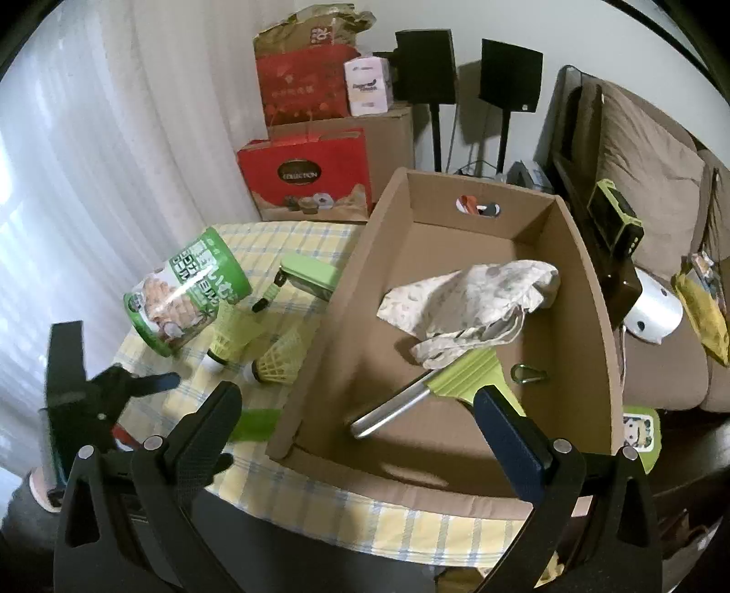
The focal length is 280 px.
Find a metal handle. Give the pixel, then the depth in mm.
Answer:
[397,407], 233 mm

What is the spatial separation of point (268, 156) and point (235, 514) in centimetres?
70.4

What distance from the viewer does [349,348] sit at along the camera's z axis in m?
0.234

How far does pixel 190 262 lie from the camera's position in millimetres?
270

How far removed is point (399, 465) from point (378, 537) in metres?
0.067

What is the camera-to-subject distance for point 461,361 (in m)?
0.238

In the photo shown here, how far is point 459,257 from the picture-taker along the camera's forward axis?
1.161 ft

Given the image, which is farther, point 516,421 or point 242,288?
point 242,288

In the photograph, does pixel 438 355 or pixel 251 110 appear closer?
pixel 438 355

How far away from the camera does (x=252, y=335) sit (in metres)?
0.290

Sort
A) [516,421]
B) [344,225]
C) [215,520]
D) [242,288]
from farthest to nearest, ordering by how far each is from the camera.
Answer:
[344,225]
[242,288]
[215,520]
[516,421]

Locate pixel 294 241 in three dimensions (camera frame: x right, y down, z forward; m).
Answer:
(-0.098, -0.095, 0.411)

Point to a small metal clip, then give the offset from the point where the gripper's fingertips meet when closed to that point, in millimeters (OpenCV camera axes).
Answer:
(525,374), offset (167, 35, 112)

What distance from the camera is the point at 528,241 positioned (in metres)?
0.354

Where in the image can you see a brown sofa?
(652, 183)

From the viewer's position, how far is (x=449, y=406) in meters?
0.235

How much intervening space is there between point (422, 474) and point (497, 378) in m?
0.105

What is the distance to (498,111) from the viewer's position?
0.723 m

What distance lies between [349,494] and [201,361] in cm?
22.4

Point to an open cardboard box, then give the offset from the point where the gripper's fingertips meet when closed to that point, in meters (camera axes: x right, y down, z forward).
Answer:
(587,291), offset (0.211, -0.048, 0.066)

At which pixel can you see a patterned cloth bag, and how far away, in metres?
[474, 301], 0.238 metres

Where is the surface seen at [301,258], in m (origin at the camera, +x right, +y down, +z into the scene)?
(-0.067, -0.053, 0.321)
